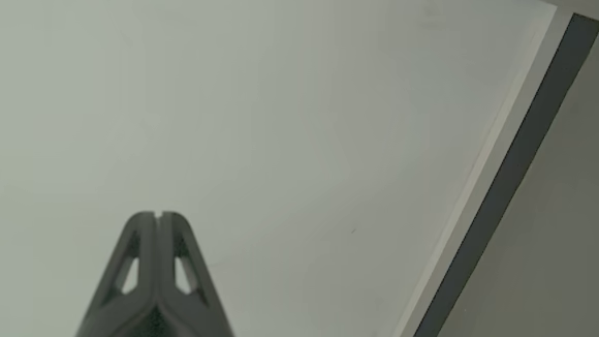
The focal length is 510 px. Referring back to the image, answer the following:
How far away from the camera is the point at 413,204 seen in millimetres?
721

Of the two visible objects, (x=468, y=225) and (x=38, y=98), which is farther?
(x=468, y=225)

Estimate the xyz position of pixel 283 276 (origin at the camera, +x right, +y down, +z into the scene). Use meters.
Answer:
(-0.024, 0.152, 0.725)

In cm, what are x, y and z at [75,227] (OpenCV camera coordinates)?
(-28.4, 7.5, 60.2)

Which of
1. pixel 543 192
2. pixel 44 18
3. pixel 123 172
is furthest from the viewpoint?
pixel 543 192

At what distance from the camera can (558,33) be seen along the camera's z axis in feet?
2.105

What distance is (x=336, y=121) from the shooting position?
631mm

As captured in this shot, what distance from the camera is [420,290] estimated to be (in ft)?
2.608

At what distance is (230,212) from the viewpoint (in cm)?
65.2

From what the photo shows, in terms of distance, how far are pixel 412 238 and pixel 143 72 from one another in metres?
0.433

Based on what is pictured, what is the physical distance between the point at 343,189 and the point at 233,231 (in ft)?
0.490

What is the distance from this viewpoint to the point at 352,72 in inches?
23.88

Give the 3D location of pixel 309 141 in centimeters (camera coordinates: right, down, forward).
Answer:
(0.8, -3.3, 63.3)

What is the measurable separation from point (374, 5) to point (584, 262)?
0.370 m

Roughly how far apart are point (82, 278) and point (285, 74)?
0.379 metres

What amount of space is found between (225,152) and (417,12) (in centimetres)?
25.5

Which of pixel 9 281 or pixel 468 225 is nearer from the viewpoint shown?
pixel 9 281

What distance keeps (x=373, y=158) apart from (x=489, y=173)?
0.152 m

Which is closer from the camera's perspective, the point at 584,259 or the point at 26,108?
the point at 26,108

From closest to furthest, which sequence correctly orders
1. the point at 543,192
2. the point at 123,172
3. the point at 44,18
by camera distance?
1. the point at 44,18
2. the point at 123,172
3. the point at 543,192

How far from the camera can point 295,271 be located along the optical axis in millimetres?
727

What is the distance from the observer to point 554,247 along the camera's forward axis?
68.5 centimetres

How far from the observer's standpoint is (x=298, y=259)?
0.717 m
